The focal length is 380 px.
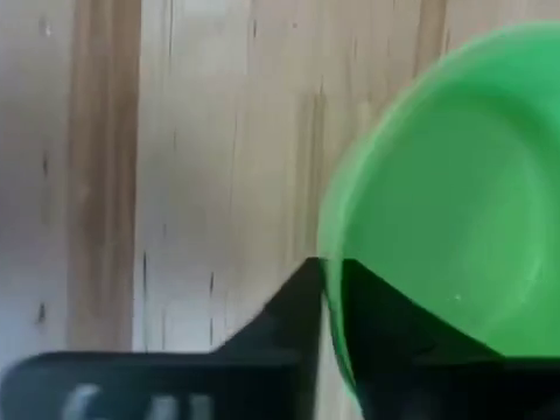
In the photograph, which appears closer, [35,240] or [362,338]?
[362,338]

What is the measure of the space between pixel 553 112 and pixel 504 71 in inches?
1.01

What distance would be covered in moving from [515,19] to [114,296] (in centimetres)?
17.7

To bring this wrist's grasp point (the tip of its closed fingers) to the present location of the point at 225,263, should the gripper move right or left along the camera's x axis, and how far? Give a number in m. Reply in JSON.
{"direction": "left", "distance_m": 0.035}

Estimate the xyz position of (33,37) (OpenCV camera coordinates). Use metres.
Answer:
(-0.069, -0.048, 0.109)

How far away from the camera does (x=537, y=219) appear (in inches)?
5.44

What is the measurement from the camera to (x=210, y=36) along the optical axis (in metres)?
0.119

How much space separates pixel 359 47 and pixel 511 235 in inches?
3.53

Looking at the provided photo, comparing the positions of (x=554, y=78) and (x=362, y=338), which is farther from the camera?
(x=554, y=78)

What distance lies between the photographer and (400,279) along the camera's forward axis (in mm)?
133

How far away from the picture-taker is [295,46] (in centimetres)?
12.5

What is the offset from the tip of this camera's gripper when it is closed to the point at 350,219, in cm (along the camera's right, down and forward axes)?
(0.7, -1.7, 1.9)

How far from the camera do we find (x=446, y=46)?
0.446 ft

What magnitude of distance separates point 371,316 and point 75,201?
94mm

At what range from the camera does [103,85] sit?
4.51 inches

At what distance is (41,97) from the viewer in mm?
112

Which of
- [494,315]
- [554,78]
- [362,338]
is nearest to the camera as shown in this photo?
[362,338]

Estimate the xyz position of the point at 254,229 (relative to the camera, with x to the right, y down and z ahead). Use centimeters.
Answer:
(-0.8, 0.7, 13.0)

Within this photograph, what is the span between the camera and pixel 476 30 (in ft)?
0.452

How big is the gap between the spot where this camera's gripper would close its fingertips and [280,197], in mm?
36

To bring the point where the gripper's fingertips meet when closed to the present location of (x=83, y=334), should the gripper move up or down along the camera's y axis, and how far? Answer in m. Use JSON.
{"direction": "down", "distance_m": 0.019}

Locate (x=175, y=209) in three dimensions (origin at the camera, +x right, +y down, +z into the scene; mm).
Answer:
(-33, 0, 123)

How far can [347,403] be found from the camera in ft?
0.479

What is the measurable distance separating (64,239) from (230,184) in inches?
2.07

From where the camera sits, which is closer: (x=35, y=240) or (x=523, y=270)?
(x=35, y=240)

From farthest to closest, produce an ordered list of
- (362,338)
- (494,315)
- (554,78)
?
(494,315)
(554,78)
(362,338)
